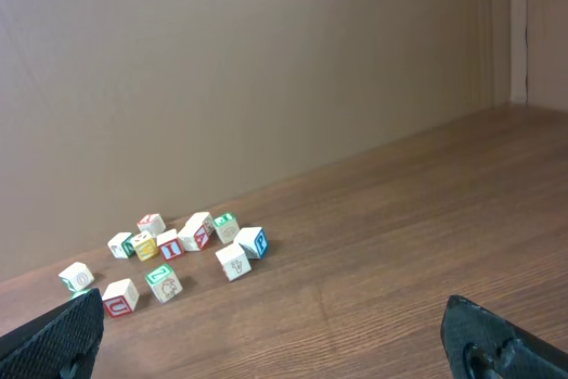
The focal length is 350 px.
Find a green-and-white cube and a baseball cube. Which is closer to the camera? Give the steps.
Green-and-white cube: pixel (227, 226), depth ≈ 50.3 cm
Baseball cube: pixel (120, 297), depth ≈ 42.2 cm
Comparison: 42.2 < 50.3
Closer to the camera: baseball cube
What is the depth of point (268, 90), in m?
0.589
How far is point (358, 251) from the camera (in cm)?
41.0
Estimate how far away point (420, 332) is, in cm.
29.4
